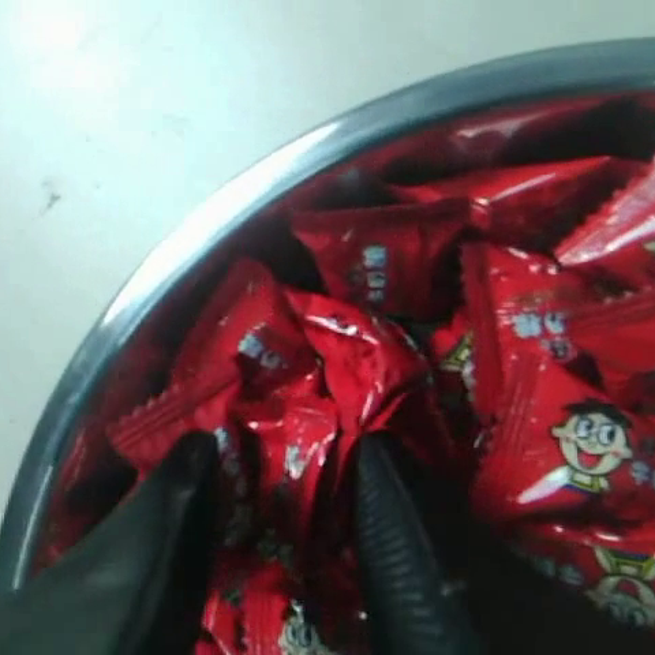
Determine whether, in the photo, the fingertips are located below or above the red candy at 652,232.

below

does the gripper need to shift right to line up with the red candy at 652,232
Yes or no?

yes

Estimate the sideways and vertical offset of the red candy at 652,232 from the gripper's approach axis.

right: 61 mm, then up: 43 mm

